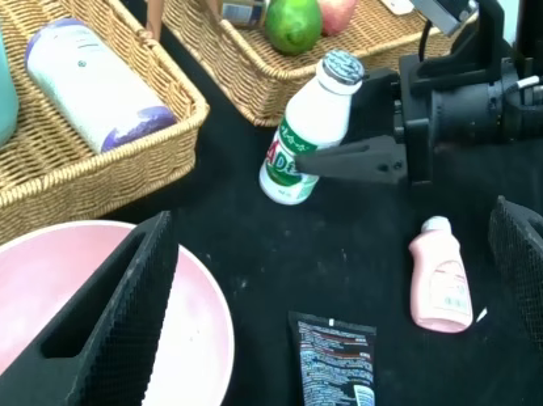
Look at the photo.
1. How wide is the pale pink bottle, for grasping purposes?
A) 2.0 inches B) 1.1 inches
A)
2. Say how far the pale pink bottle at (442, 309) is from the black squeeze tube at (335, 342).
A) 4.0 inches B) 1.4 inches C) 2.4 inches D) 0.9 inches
A)
